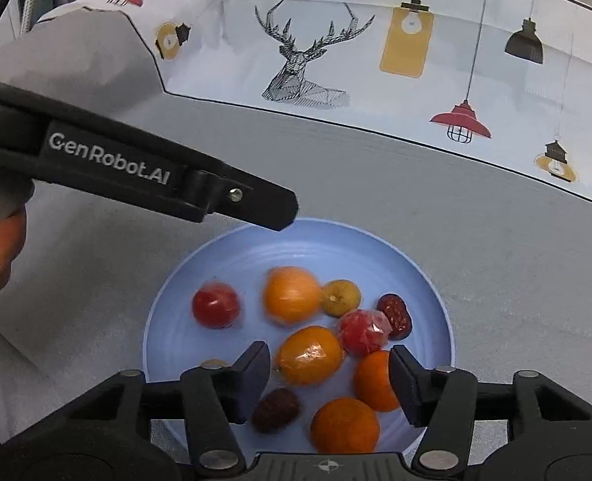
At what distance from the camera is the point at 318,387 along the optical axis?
22.1cm

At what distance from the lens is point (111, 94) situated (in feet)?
1.40

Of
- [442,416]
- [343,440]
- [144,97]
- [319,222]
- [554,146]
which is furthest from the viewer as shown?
[144,97]

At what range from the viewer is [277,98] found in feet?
1.63

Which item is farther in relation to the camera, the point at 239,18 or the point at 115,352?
the point at 239,18

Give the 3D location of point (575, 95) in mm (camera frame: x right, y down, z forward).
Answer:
(381, -211, 385)

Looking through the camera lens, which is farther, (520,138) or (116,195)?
(520,138)

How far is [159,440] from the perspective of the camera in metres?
0.20

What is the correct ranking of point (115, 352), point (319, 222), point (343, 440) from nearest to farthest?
point (343, 440) < point (115, 352) < point (319, 222)

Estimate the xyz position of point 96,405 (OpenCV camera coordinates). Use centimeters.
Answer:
(-4.8, 3.8, 7.3)

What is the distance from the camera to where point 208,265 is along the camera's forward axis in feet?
0.91

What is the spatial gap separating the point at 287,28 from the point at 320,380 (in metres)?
0.53

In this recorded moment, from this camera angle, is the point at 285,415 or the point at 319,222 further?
the point at 319,222

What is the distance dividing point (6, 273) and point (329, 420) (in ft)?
0.57

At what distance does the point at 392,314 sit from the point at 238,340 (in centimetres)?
10.6

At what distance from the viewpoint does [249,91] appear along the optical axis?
0.51 meters

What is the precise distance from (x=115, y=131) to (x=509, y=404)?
12.1 cm

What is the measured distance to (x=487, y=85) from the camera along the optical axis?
43.4 cm

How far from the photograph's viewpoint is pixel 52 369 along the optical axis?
0.23 meters

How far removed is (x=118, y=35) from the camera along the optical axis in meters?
0.41

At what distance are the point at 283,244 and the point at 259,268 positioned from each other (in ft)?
0.09

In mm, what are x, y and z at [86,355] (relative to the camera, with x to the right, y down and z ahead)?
(-157, 82, 238)

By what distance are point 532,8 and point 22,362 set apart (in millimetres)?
705
